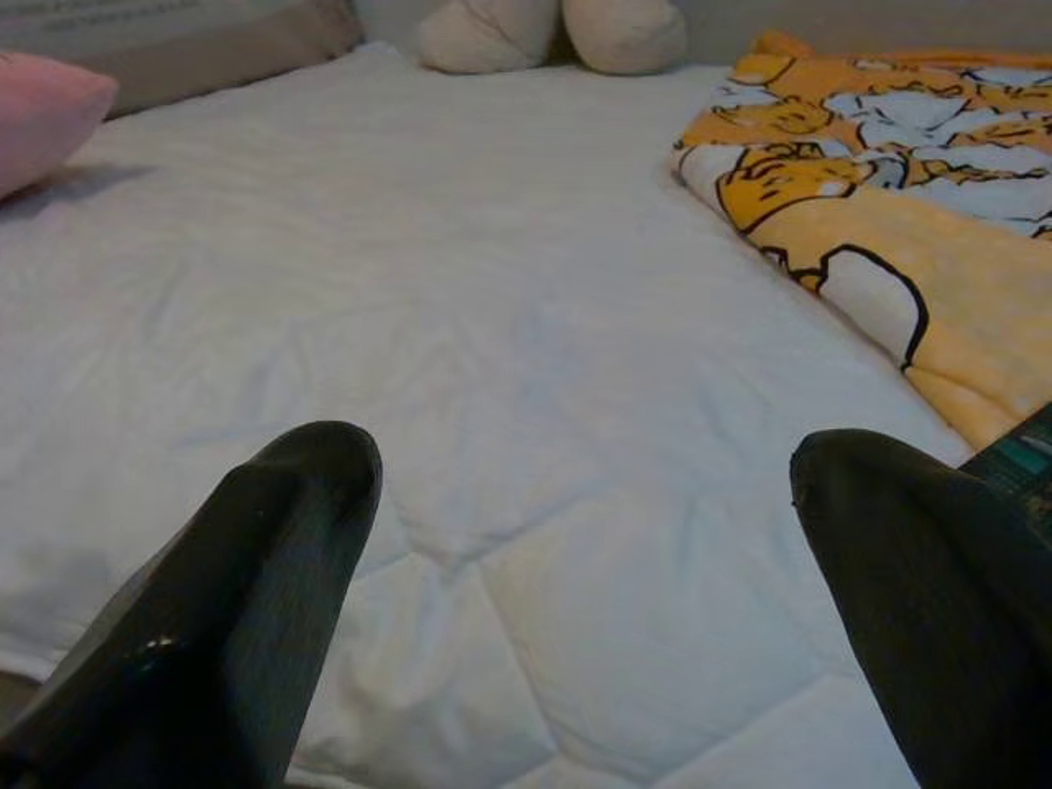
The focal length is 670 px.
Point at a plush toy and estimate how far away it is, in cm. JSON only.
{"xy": [472, 36], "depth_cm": 107.9}
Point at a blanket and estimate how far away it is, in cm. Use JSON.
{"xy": [937, 222], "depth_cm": 47.9}
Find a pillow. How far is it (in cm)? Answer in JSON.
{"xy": [56, 102], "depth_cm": 62.2}
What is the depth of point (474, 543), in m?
0.309
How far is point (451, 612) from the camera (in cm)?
28.8
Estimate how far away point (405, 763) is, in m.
0.263
